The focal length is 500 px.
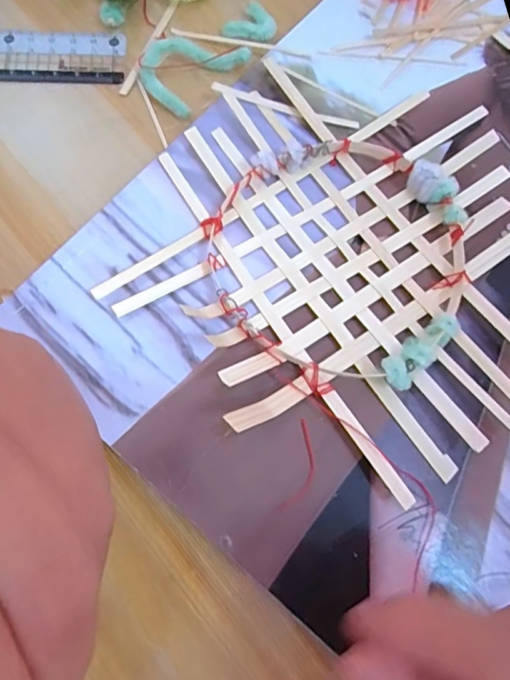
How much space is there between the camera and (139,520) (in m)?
0.187

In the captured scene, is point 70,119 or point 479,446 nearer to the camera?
point 479,446

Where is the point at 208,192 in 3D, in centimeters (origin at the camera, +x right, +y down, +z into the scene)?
(-2.0, -6.4, 20.9)

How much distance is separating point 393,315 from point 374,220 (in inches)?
1.67

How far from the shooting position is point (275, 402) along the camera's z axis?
0.607ft

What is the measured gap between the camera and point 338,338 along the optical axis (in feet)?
0.655

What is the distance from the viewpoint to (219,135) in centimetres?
21.4

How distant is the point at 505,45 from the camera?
0.787ft

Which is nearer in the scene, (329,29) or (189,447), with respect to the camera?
(189,447)

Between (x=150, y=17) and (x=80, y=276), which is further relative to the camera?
(x=150, y=17)

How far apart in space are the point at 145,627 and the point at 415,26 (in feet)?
0.929

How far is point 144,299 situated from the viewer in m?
0.192

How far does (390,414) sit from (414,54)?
171 millimetres

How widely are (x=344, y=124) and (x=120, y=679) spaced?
0.232 meters

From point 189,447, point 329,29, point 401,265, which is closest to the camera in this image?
point 189,447

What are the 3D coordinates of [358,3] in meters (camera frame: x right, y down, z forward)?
(0.052, -0.168, 0.238)

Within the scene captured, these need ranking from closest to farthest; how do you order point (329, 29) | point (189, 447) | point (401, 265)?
point (189, 447), point (401, 265), point (329, 29)

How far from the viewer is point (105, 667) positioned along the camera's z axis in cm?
17.6

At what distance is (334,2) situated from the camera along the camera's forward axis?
0.236 meters

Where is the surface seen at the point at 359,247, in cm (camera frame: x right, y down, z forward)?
(4.4, -4.0, 21.2)

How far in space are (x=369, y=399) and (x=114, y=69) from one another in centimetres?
19.0

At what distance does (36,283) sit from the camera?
0.190 m

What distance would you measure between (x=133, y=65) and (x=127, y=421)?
0.166 m
